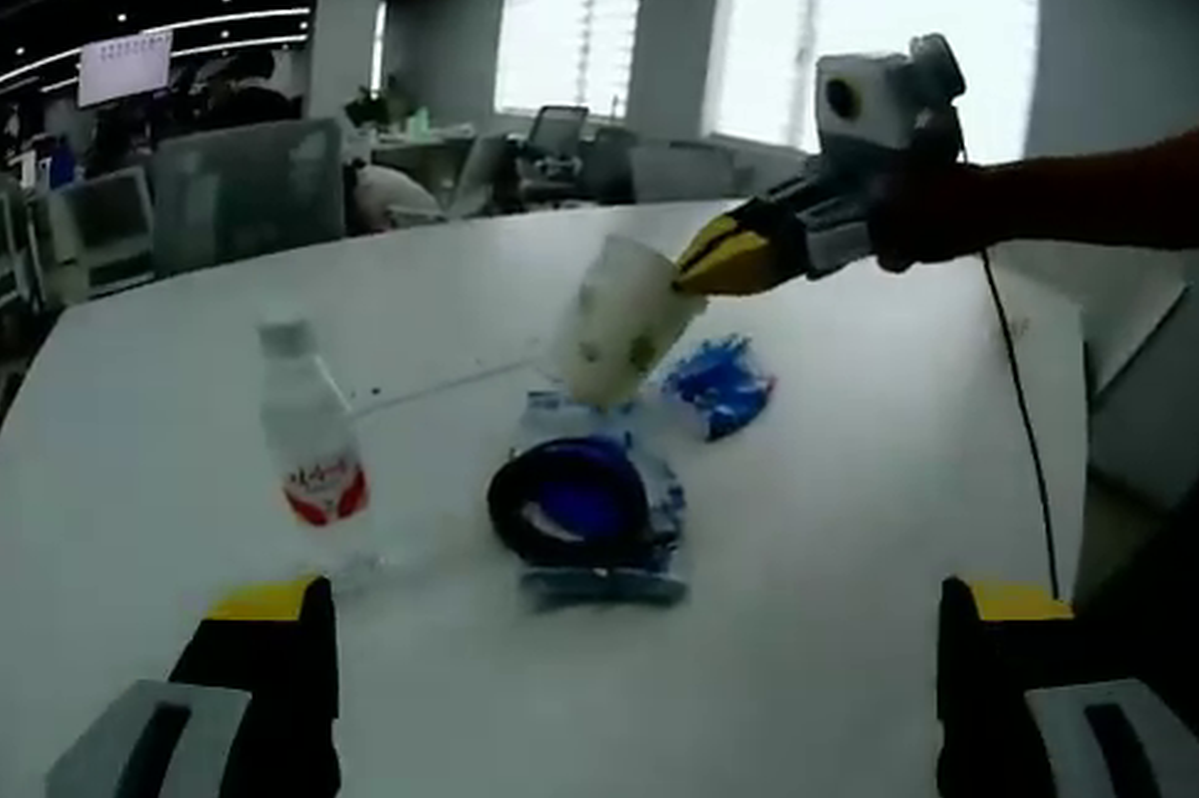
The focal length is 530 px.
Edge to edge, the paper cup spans 56 millimetres.
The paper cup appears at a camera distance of 265 millimetres.
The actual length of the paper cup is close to 84 millimetres.
